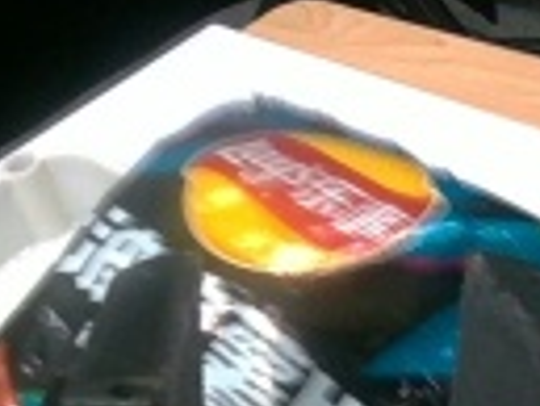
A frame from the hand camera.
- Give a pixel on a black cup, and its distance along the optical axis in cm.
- There isn't a black cup in this view.
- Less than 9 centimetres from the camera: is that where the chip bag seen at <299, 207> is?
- No
